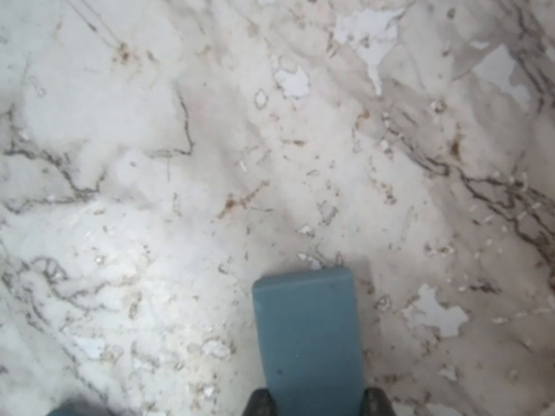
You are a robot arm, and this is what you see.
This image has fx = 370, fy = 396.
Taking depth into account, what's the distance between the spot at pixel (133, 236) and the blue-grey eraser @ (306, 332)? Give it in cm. Straight line: 5.1 cm.
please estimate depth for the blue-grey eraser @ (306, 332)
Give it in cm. The blue-grey eraser @ (306, 332) sits about 9.1 cm away.
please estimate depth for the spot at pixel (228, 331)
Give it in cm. 10.1 cm from the camera.
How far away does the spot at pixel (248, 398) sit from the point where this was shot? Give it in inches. About 4.0 in.
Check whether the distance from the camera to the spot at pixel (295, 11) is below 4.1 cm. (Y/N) N
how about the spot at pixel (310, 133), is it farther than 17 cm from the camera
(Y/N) N
